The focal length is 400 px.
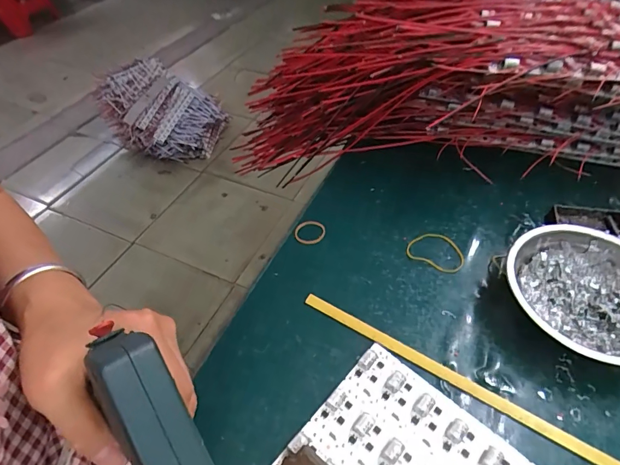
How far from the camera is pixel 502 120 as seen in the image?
0.451 m

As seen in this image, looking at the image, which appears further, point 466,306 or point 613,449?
point 466,306

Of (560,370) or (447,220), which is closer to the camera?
(560,370)

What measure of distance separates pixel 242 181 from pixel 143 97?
549mm

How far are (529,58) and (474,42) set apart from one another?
0.054 m

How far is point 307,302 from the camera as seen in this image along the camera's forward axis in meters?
0.349

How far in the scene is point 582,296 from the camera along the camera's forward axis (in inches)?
13.61

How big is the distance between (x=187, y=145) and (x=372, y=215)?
4.527 ft

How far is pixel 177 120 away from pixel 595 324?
1.598 meters

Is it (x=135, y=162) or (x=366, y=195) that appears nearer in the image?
(x=366, y=195)

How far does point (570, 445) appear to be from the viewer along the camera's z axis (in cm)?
27.3

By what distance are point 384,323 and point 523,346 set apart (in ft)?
0.367

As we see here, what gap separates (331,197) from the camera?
43.7 cm

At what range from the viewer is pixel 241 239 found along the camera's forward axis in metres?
1.342

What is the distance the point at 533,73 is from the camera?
0.363 metres

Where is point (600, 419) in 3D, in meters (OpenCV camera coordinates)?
(0.210, 0.136, 0.287)

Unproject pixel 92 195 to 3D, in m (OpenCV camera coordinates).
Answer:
(-0.920, -0.158, 1.672)

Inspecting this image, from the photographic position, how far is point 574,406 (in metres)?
0.292

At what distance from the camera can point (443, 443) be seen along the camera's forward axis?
0.274m

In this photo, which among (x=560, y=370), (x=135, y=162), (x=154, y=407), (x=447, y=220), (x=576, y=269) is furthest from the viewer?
(x=135, y=162)

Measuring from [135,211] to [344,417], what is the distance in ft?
4.775

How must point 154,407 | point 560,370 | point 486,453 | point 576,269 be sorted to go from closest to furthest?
point 154,407 → point 486,453 → point 560,370 → point 576,269

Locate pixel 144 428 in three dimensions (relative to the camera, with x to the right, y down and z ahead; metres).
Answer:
(-0.072, 0.084, 0.171)
